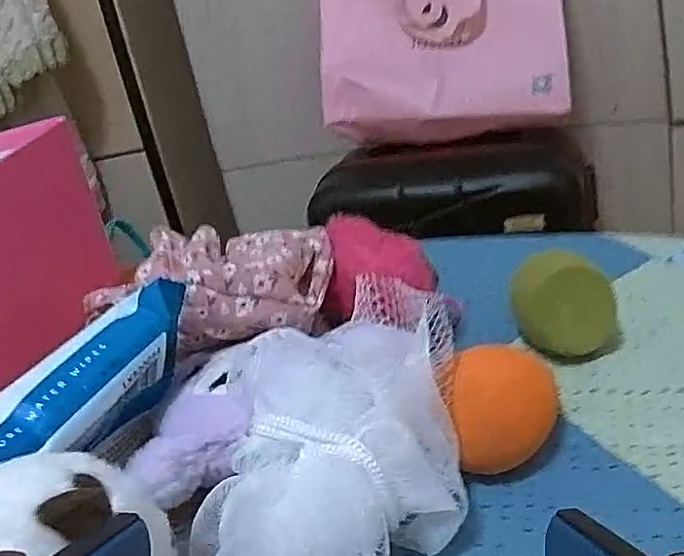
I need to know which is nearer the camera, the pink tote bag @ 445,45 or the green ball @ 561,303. the green ball
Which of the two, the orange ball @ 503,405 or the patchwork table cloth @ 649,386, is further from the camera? the patchwork table cloth
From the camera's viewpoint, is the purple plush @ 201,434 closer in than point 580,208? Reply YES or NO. YES
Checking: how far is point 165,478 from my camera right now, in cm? about 21.4 cm
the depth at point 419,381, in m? about 0.194 m
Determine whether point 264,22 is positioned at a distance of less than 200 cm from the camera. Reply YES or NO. YES
